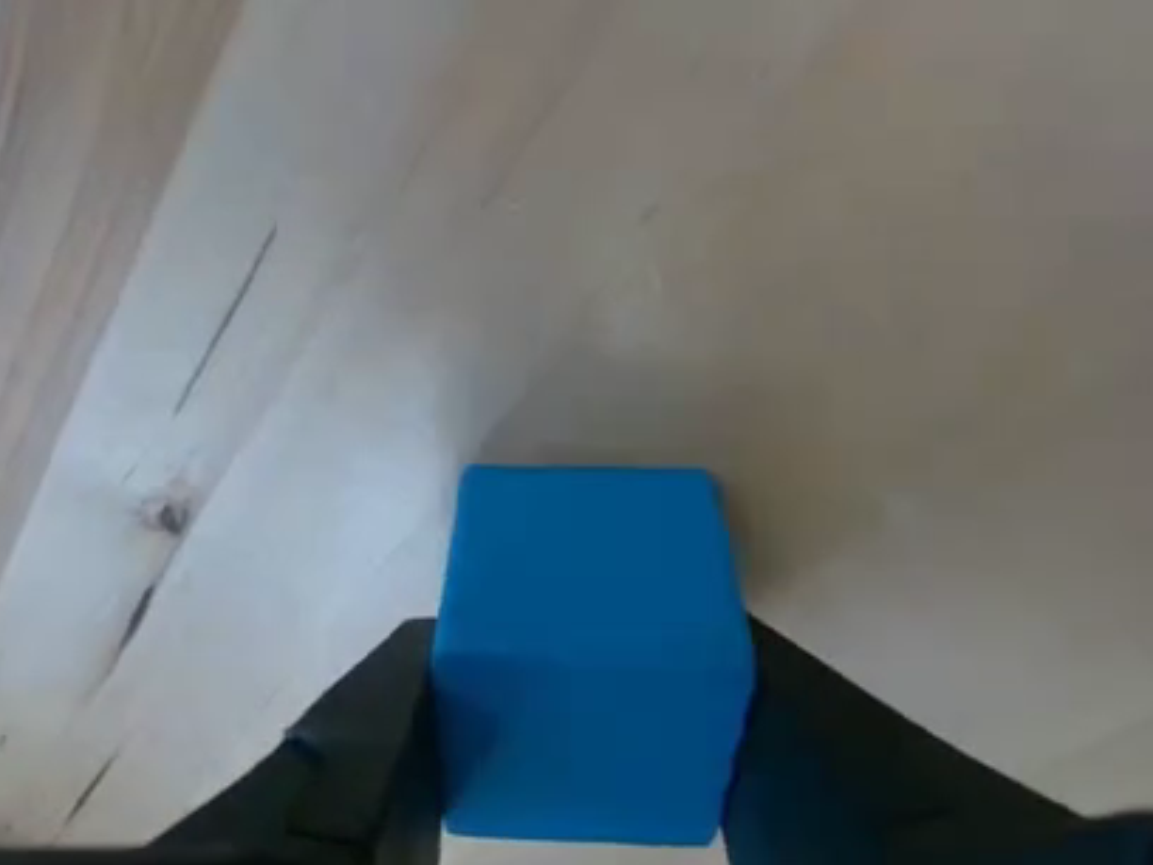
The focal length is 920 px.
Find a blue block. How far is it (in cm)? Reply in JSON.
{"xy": [589, 662], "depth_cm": 8.3}
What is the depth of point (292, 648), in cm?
13.1
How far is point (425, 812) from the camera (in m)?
0.089
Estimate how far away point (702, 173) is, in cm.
8.4
